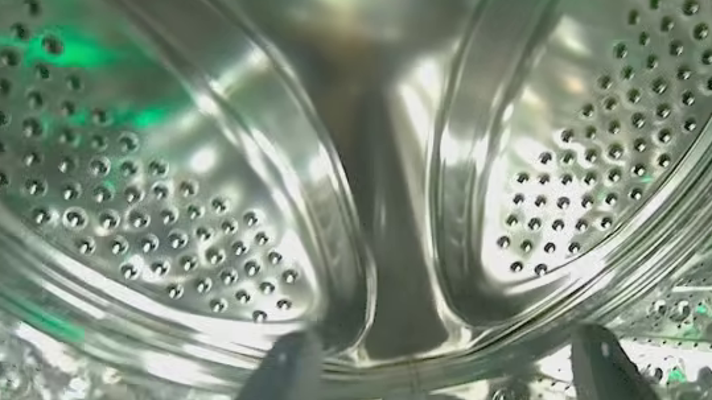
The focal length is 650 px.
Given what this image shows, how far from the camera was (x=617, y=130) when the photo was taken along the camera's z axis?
1.169 ft

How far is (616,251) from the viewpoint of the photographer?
1.256 ft

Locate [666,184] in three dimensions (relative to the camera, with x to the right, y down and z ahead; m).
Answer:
(0.183, -0.010, 0.365)

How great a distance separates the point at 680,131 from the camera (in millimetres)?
353

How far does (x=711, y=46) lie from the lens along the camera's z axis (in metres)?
0.333

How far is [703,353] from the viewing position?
32.5 centimetres

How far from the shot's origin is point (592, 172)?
371 millimetres

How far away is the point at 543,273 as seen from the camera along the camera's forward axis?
0.393 m

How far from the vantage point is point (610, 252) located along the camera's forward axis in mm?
384

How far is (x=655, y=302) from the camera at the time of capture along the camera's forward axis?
36.6 cm
